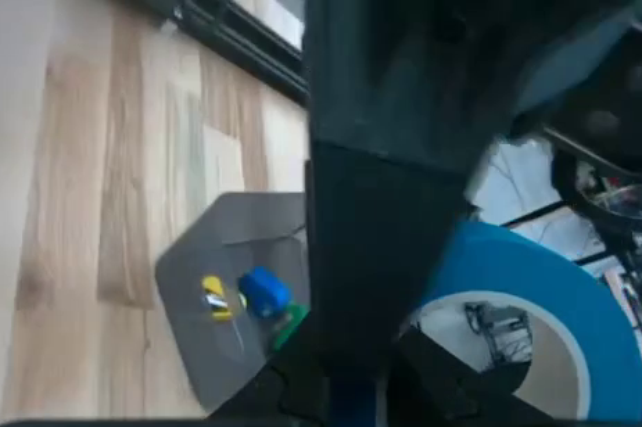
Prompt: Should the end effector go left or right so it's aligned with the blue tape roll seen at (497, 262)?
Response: Going by the photo, right.

